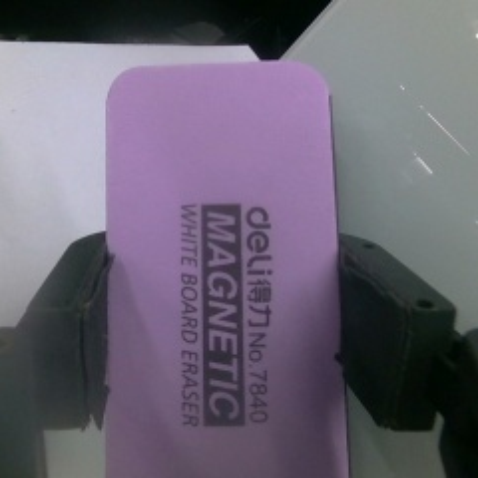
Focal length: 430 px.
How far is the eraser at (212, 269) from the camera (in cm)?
8.7
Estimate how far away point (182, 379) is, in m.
0.086
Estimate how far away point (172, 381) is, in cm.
8.6
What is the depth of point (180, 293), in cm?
8.7
